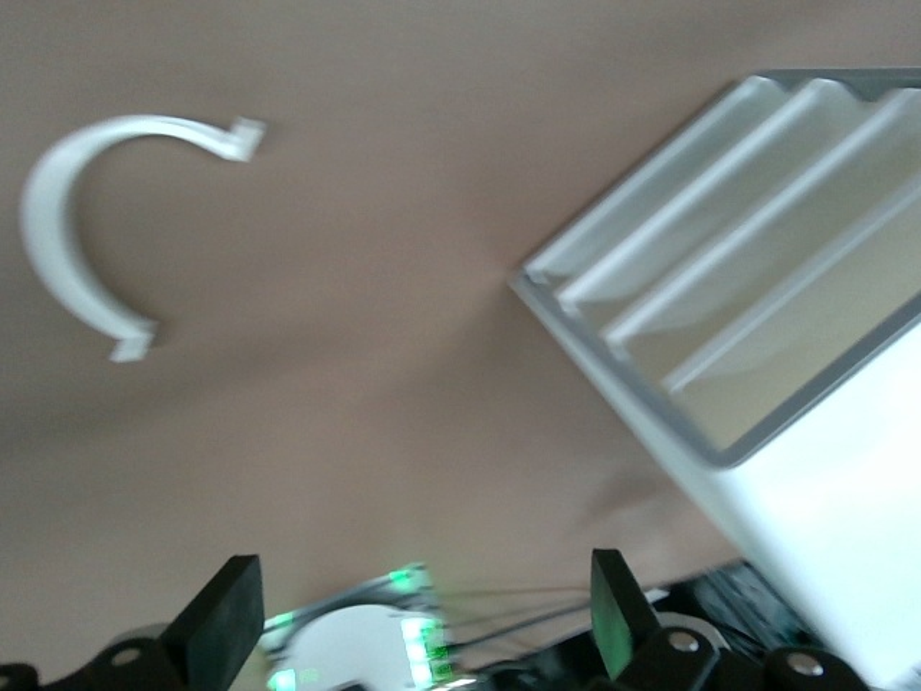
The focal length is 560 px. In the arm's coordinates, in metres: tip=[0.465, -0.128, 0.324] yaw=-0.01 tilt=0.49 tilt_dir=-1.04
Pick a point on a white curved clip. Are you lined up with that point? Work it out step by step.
White curved clip: at (49, 236)
Where the gripper would land: (338, 240)
Error right in the picture ≈ -0.187 m
Error up in the picture ≈ 0.029 m
Picture right, in the arm's axes = (cos(yaw), sin(yaw)) = (cos(-0.01), sin(-0.01)) = (1.000, -0.010)
Picture up, in the arm's axes = (-sin(yaw), cos(yaw)) = (0.010, 1.000)
Move = error right × picture right + error up × picture up = -0.187 × (1.000, -0.010) + 0.029 × (0.010, 1.000) = (-0.187, 0.031) m
New position = tip + move = (0.465, -0.128) + (-0.187, 0.031) = (0.278, -0.097) m
Distance to move = √((-0.187)² + 0.031²) = 0.190 m
Lined up (within 0.02 m)? 0.190 ≥ 0.02, so no
